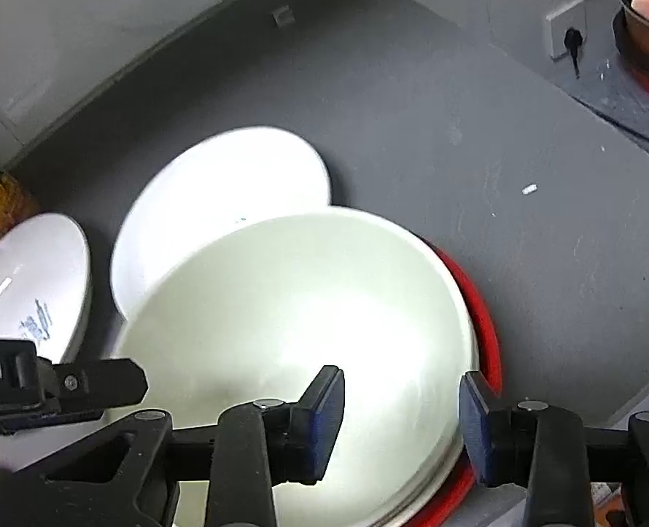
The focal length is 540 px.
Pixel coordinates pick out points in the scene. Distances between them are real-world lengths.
What distance separates the point at <246, 201> from the point at <452, 132>? -> I get 154mm.
What distance is the point at <337, 66> from the camera at? -> About 444mm from the camera.
Figure out whether the point at <362, 311> or the point at <490, 449> is nearer the camera. -> The point at <490, 449>, it seems.
Give an estimate of the distance between the point at <442, 149> and the point at <362, 311>. -> Around 174mm, point to point.
Looking at this photo, what's the depth of the point at <442, 149>? -> It's 352mm away.
How much farther than the point at <564, 216> is the point at <246, 201> from the camera? -> It's 91mm farther away.
